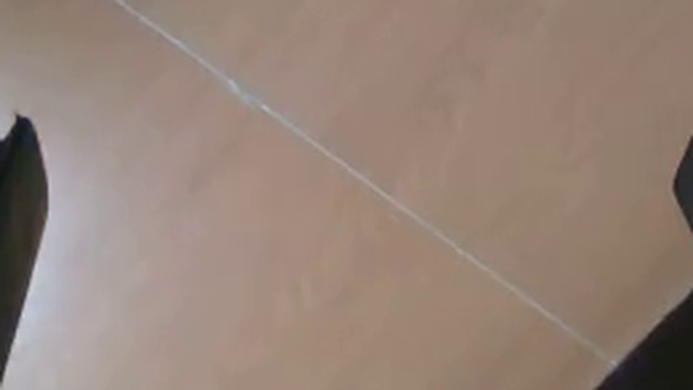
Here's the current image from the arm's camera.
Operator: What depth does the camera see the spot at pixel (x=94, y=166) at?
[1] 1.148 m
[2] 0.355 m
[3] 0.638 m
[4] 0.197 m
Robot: 3
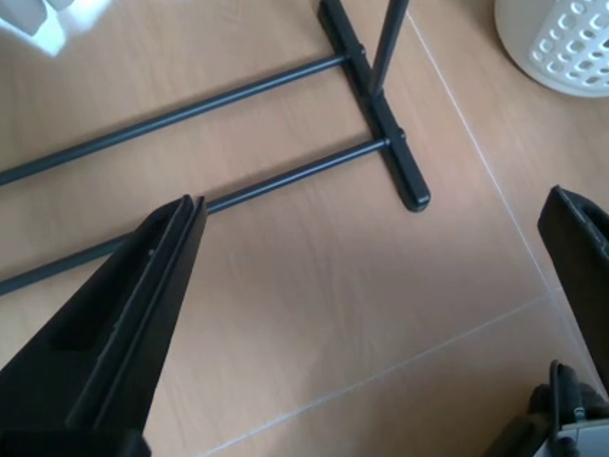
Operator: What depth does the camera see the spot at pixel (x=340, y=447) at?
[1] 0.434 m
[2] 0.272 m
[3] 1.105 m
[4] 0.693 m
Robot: 4
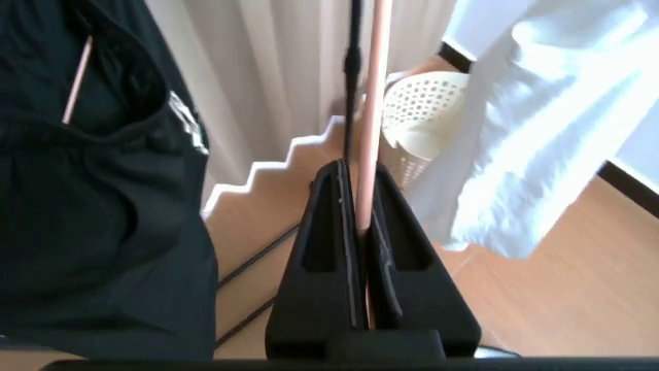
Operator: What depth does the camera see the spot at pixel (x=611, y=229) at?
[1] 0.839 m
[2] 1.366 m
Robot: 2
